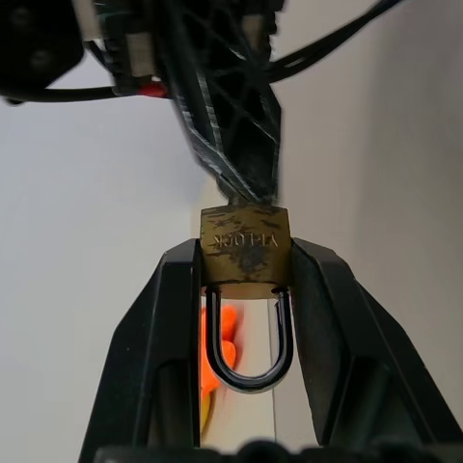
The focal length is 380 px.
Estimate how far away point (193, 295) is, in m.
0.071
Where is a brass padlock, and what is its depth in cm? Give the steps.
Position in the image: (244, 238)
Edges: (203, 251), (289, 251)
Size in the image = 289 - 203 = 86 px
True size ≈ 2.2 cm
Distance from the camera = focal length · true size / size in the image = 380 · 2.2 / 86 = 9.7 cm
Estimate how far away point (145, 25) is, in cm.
11.3
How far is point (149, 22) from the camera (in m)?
0.112
